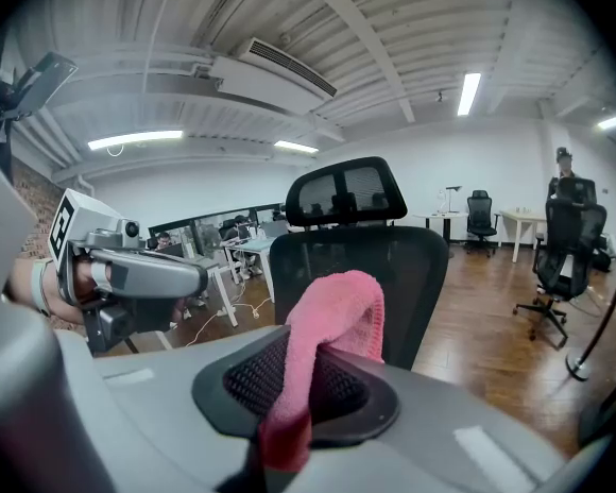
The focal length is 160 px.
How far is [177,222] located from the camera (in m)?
2.546

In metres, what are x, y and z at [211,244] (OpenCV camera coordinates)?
(-2.083, -0.040, 3.141)

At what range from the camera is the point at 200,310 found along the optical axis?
1800 millimetres

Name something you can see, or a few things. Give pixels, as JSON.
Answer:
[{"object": "pink cloth", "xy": [334, 317]}]

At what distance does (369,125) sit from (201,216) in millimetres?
4113

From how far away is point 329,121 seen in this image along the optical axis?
2.936 meters

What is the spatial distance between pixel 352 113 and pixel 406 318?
373.6 centimetres

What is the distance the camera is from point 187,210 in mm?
2628

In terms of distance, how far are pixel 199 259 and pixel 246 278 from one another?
4.036ft

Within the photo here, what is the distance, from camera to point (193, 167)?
101.12 inches

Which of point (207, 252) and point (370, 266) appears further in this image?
point (207, 252)

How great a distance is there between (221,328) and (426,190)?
404.2 centimetres

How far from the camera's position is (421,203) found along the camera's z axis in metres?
2.858

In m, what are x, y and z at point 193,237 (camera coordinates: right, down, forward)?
(-2.329, -0.192, 2.835)

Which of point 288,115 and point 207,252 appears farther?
point 207,252

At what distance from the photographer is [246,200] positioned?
356.7cm

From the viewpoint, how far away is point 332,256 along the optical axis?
407mm

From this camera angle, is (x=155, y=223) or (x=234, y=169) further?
(x=234, y=169)
